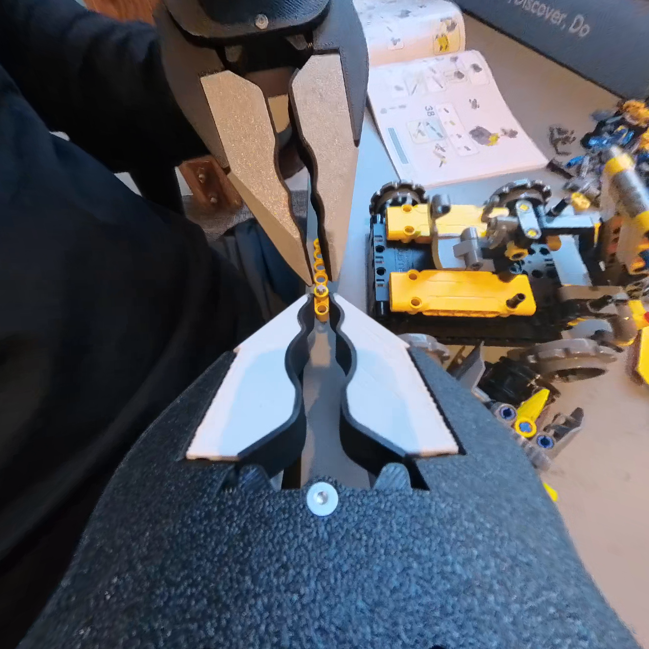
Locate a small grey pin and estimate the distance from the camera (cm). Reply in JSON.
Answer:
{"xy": [320, 290], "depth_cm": 13.6}

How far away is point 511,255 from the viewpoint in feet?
0.446

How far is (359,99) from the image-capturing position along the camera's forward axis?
127mm

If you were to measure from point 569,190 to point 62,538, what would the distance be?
1.287 ft

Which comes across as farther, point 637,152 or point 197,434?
point 637,152

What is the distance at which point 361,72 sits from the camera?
126 millimetres

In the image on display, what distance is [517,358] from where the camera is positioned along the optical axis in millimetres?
166

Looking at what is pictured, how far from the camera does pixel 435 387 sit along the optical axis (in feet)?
0.266

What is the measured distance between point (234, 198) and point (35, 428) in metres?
1.156

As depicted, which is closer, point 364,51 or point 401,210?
point 364,51

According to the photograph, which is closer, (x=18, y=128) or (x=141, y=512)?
(x=141, y=512)

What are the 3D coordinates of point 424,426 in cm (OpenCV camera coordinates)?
(2.6, 2.6, 7.0)

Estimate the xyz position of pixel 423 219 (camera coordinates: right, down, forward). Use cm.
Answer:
(6.0, -6.3, 16.4)

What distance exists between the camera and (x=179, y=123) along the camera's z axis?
0.244 metres

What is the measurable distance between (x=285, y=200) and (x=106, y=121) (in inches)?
9.51

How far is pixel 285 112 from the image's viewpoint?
15.1 cm

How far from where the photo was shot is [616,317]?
14.6 cm

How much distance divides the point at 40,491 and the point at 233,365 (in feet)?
0.361
